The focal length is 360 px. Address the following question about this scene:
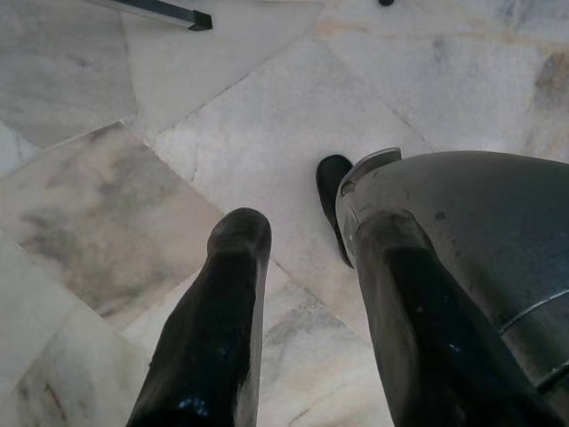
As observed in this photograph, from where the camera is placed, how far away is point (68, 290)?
24.58 inches

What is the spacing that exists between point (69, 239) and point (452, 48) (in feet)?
2.29

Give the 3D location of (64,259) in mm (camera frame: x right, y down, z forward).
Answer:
(-388, 70, 616)

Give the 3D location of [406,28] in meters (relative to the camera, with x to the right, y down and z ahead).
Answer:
(0.183, -0.291, 0.538)

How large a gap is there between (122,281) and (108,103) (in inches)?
11.76

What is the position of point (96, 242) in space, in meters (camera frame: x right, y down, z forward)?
(-0.327, 0.040, 0.608)

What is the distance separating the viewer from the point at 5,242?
61.6cm

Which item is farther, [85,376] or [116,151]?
[85,376]

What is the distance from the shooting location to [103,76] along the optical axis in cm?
56.1

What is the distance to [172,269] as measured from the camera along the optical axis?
610 millimetres

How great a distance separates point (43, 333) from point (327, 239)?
1.771 ft

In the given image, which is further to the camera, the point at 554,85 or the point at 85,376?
the point at 85,376

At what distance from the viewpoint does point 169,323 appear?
6.7 cm

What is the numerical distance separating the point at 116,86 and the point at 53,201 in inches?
8.75

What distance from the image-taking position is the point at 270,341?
2.060ft

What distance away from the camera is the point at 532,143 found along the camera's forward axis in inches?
22.07

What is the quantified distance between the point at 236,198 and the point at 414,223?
0.51 m

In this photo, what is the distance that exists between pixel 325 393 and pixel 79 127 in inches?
24.45

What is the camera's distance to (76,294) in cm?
62.5

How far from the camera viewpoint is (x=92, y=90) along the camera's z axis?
56.5 cm

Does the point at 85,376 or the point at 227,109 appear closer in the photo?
the point at 227,109
